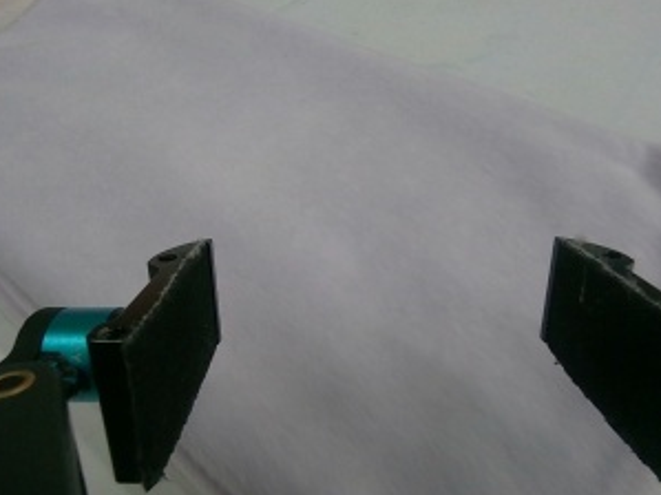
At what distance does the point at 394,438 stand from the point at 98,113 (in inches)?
8.32

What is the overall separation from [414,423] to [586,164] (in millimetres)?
133

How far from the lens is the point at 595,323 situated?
0.083m

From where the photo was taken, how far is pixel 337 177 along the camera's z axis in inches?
7.87

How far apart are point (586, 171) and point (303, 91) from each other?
0.444 feet

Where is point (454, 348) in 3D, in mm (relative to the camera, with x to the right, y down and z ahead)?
(38, 31, 147)

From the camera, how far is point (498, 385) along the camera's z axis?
5.45 inches

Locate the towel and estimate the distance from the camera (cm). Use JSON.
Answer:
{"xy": [361, 173], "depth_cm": 20.1}

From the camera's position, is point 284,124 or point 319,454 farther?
point 284,124

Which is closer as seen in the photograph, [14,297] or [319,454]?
[319,454]

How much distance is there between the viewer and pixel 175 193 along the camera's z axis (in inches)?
7.86

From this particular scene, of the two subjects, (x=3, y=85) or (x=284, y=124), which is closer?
(x=284, y=124)

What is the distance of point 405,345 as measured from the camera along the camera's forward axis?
14.8cm

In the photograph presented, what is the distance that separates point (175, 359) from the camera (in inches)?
3.18

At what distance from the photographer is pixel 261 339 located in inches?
6.01

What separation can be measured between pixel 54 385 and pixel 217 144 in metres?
0.171

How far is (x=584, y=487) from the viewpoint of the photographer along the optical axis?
0.120 meters

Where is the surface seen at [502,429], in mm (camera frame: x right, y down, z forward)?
(47, 50, 130)
